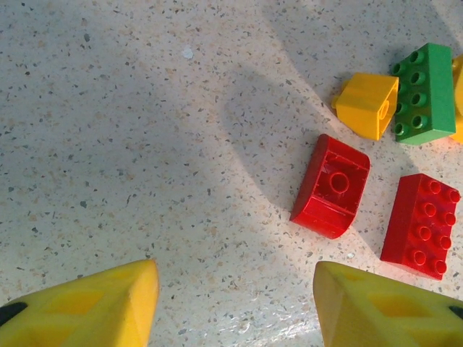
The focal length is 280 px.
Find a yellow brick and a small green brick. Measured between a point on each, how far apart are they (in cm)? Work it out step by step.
Yellow brick: pixel (365, 105), depth ~ 18.1 cm
Small green brick: pixel (425, 113), depth ~ 18.7 cm
Difference across the image ~ 4.3 cm
Depth difference = 18.7 - 18.1 = 0.6 cm
Straight-line distance = sqrt(difference across the image**2 + depth difference**2) = sqrt(4.3**2 + 0.6**2) = 4.3 cm
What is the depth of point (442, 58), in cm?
19.2
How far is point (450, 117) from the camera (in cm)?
18.5
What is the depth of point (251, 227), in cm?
17.8
